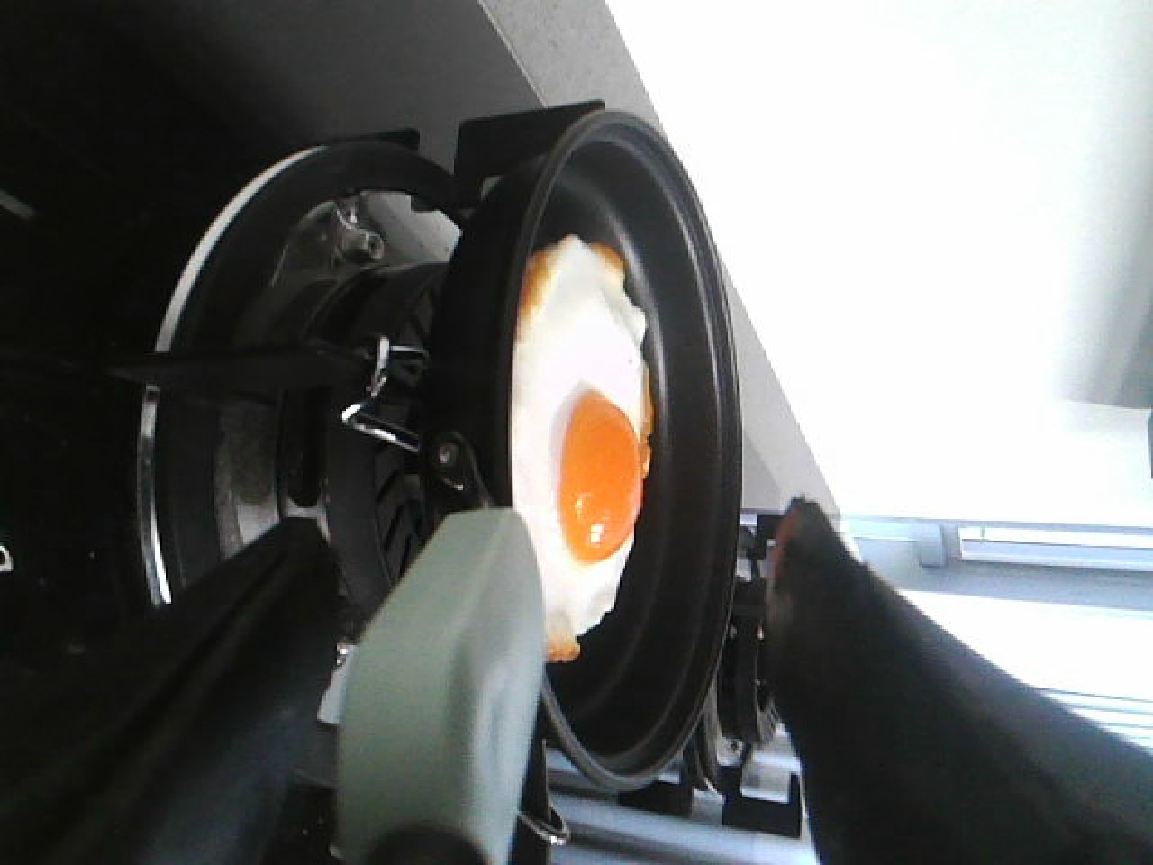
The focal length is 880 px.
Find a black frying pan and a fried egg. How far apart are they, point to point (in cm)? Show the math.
Black frying pan: at (609, 184), depth: about 24.2 cm
Fried egg: at (582, 404), depth: about 22.3 cm
Difference in the image plane: about 6.0 cm
Depth difference = 24.2 - 22.3 = 1.9 cm
Distance = sqrt(difference in the image plane^2 + depth difference^2) = sqrt(6.0^2 + 1.9^2) = 6.3 cm
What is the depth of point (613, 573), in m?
0.241
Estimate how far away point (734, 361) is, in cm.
29.7
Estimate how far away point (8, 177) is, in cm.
16.6
